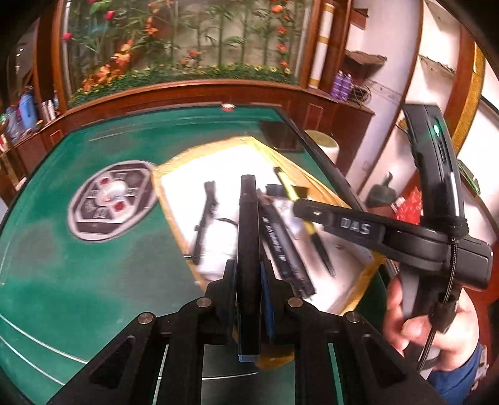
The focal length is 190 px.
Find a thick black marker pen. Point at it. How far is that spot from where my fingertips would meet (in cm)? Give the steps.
Where the fingertips would meet: pixel (246, 264), depth ≈ 13.1 cm
Thick black marker pen: pixel (248, 237), depth ≈ 12.9 cm
Forward = object depth - fingertip depth = 12.9 - 13.1 = -0.2 cm
Right of the fingertips ≈ 0.1 cm
Down from the fingertips ≈ -2.0 cm
Straight-line distance = √(forward² + right² + down²) = √((-0.2)² + 0.1² + (-2.0)²) = 2.0 cm
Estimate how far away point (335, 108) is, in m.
1.084
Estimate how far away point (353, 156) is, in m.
1.428
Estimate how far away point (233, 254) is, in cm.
17.0
